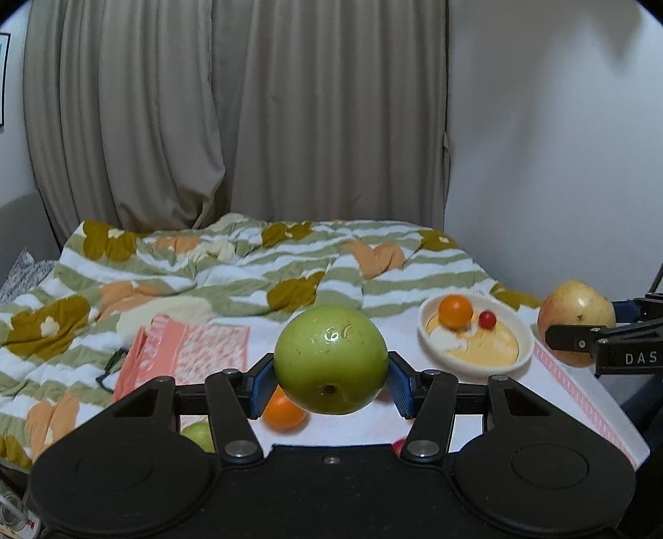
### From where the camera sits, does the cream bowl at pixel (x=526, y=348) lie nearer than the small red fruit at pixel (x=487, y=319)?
yep

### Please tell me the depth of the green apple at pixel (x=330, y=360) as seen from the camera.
I'd estimate 12.0 centimeters.

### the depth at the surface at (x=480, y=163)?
Close to 114.3 centimeters.

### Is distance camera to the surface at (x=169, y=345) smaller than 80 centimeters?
yep

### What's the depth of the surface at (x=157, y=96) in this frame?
Depth: 97.7 centimeters.

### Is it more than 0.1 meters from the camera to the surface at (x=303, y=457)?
nope

